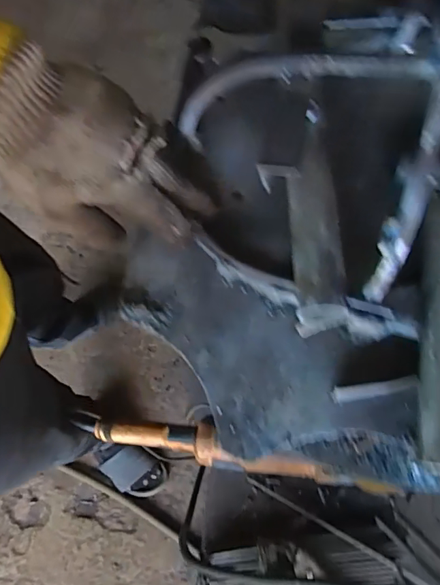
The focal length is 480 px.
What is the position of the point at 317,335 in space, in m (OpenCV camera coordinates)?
(0.072, 0.032, 0.356)

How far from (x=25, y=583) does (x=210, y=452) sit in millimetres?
769

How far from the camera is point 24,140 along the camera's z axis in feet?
0.92

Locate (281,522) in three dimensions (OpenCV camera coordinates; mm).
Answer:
(77, 288, 592)

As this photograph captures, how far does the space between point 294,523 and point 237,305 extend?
0.36 meters

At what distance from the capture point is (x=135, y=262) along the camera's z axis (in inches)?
14.77

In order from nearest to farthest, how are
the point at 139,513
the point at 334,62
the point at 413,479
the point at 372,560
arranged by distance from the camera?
the point at 334,62 → the point at 413,479 → the point at 372,560 → the point at 139,513

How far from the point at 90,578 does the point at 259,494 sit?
65.8cm

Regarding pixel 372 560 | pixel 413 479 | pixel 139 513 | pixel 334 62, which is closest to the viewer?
pixel 334 62

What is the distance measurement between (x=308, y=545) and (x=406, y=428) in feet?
1.03

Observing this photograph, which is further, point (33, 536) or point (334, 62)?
point (33, 536)

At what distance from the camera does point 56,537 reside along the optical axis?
3.558ft

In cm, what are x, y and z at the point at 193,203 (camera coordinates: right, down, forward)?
(-1.9, -6.5, 35.5)

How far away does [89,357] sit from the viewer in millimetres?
1223

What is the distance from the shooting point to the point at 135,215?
33.0 centimetres

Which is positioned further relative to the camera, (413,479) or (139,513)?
(139,513)

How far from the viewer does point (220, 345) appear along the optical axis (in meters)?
0.35

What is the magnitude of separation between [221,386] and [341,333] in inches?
3.82

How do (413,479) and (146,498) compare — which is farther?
(146,498)

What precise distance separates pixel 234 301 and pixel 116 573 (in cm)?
95.0

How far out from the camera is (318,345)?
1.159 ft

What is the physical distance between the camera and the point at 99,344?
1.24m

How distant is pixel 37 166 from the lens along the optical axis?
28.9cm
